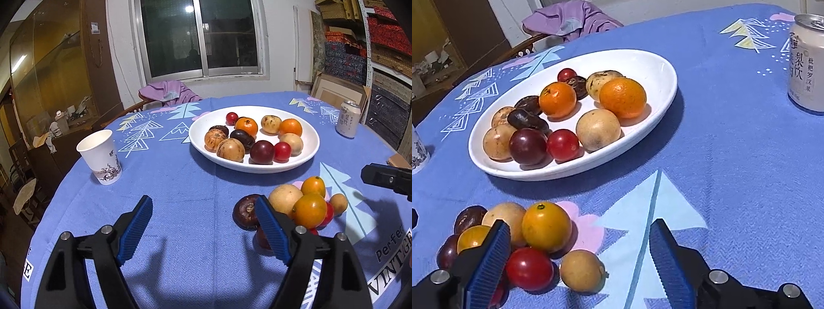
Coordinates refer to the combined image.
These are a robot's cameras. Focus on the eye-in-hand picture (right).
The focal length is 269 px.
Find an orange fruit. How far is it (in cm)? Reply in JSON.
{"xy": [546, 226], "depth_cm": 18.0}
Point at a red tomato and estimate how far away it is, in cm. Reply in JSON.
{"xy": [529, 267], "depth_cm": 16.5}
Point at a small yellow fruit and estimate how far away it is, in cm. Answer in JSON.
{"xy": [582, 270], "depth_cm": 15.6}
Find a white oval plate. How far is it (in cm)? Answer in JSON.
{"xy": [579, 170], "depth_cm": 22.4}
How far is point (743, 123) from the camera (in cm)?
22.6
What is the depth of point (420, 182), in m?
0.360
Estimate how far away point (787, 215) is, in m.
0.144
